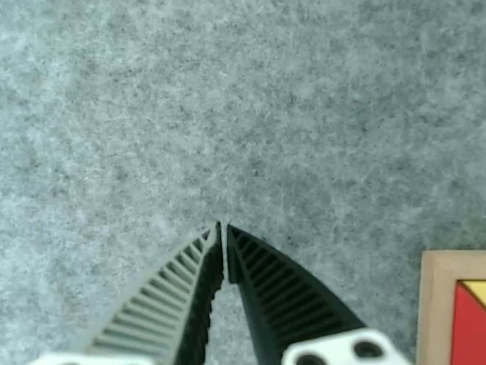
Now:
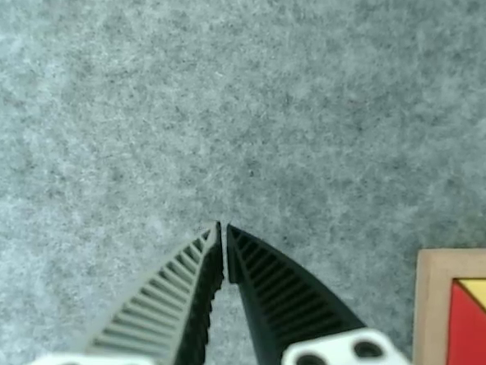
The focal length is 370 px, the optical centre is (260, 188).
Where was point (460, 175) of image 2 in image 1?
[464, 176]
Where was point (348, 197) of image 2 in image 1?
[351, 197]
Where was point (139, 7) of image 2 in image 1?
[143, 6]
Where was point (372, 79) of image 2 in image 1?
[375, 79]
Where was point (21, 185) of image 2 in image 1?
[25, 184]
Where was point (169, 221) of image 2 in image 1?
[174, 220]
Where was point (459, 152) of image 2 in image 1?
[463, 153]
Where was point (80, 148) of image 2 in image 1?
[84, 147]
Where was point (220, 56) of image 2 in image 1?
[224, 56]
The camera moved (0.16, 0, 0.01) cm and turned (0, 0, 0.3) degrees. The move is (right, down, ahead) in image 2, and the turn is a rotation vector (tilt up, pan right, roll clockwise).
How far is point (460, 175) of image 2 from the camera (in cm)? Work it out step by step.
Same point in image 1: (464, 176)
Lens distortion: small
Corrected for the turn = (464, 176) rotated by (0, 0, -0.3) degrees = (464, 175)
Parallax in x = 464 - 460 = 4 px, too small to triangulate
Depth ≈ 15.2 cm
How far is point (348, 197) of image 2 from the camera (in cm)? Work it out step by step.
Same point in image 1: (351, 197)
Lens distortion: small
Corrected for the turn = (351, 197) rotated by (0, 0, -0.3) degrees = (351, 197)
Parallax in x = 351 - 348 = 3 px, too small to triangulate
Depth ≈ 15.1 cm
